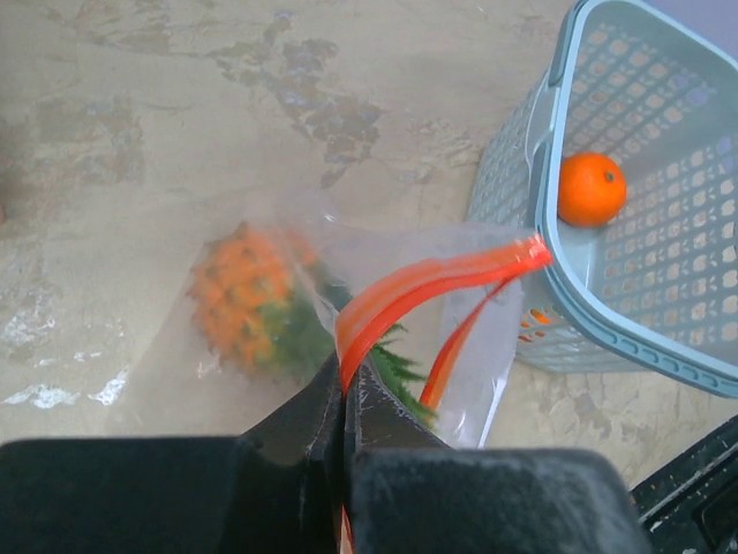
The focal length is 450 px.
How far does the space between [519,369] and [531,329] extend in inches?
4.22

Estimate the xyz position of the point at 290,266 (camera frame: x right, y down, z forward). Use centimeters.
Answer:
(-7.1, -1.2, 37.6)

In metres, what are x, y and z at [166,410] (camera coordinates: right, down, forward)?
(-0.148, 0.092, 0.316)

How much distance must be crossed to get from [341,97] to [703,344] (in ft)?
1.25

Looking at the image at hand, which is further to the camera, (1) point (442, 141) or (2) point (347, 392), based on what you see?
(1) point (442, 141)

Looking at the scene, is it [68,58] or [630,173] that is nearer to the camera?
[68,58]

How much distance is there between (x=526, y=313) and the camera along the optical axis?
31.2cm

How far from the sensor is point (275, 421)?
0.278 feet

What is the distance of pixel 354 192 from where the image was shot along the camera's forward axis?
1.378 feet

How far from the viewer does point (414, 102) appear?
476 millimetres

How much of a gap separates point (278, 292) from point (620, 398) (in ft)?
1.16

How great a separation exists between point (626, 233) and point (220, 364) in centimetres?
39.2

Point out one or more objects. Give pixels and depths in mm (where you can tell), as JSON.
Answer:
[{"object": "table", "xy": [138, 104], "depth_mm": 378}, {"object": "leafy pineapple", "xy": [248, 302], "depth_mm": 350}, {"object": "zip-top bag", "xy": [479, 346]}, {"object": "red-orange zipper", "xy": [427, 283], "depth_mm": 139}, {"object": "teal basket", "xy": [646, 346], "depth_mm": 249}]

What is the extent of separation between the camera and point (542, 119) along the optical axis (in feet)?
1.00

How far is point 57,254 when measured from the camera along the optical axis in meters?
0.32

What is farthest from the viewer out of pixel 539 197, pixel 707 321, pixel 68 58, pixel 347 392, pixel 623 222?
pixel 623 222

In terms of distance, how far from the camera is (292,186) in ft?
1.31

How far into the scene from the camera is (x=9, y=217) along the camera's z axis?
1.054ft
